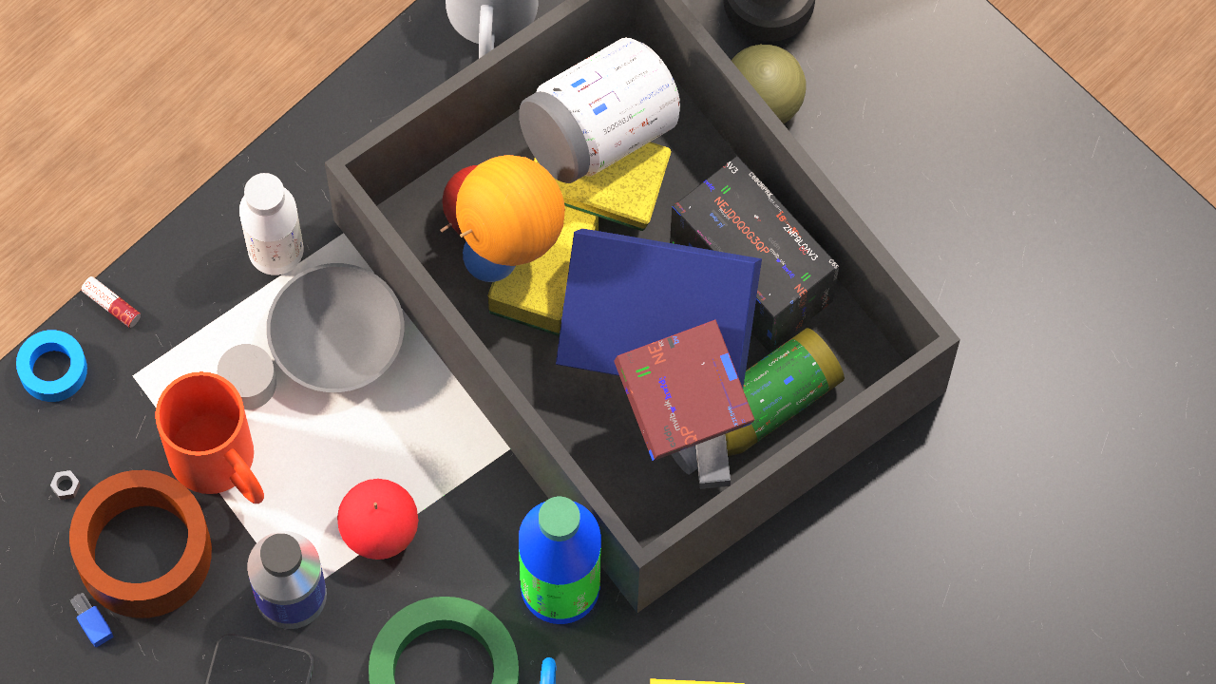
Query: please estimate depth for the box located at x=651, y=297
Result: 2.93 metres
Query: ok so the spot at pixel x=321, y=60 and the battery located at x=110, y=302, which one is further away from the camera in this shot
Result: the spot at pixel x=321, y=60
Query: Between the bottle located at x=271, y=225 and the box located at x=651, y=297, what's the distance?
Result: 0.30 metres
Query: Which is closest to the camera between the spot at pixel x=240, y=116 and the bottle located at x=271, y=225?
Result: the bottle located at x=271, y=225
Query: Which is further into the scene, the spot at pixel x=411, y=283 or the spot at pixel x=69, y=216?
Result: the spot at pixel x=69, y=216
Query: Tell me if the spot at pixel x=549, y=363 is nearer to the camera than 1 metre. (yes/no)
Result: no
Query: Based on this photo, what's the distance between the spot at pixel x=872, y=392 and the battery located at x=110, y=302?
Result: 0.60 metres
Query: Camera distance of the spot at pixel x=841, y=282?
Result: 3.03 metres
